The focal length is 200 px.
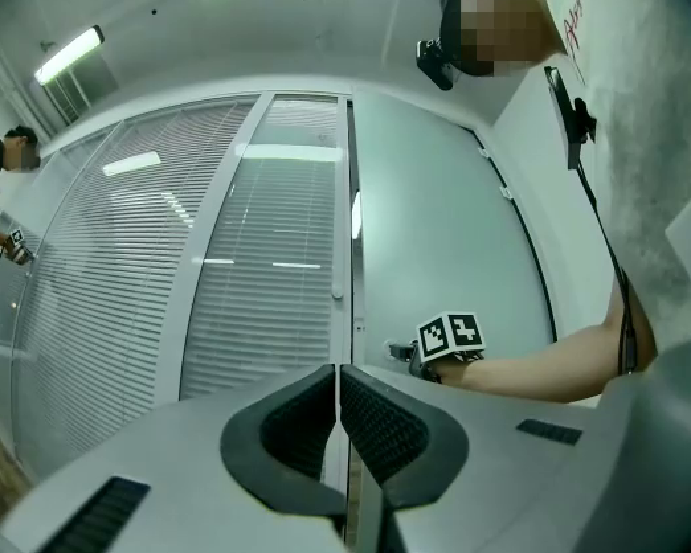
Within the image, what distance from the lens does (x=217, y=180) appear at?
2.040 feet

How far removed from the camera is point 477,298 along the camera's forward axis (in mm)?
588

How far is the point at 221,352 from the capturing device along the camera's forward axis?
17.67 inches

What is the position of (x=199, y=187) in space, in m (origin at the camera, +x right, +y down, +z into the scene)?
(-0.563, -0.343, 0.618)

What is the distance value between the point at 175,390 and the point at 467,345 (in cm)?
66.1

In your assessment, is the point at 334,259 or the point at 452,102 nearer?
the point at 334,259

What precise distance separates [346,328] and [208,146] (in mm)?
989

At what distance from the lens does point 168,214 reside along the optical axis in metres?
0.565

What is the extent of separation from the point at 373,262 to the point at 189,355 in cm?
57.7

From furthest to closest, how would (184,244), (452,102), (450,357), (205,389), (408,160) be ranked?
(452,102), (408,160), (184,244), (205,389), (450,357)

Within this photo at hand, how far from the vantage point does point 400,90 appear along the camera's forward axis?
1072mm

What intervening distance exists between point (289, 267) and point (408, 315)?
35.4cm

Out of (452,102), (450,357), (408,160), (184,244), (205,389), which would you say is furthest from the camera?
(452,102)

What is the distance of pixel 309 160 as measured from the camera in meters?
0.700

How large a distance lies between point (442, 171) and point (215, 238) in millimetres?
953

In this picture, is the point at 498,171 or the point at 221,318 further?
the point at 498,171

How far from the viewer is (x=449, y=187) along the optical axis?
2.485 ft

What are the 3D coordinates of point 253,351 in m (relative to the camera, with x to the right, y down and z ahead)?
(-0.230, 0.192, 0.461)

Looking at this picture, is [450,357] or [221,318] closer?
[450,357]

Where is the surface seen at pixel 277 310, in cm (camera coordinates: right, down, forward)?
(-17.8, 9.0, 50.3)

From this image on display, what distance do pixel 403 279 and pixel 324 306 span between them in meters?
0.235

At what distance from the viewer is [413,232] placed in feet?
2.085

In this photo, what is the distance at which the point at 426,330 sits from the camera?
318 mm
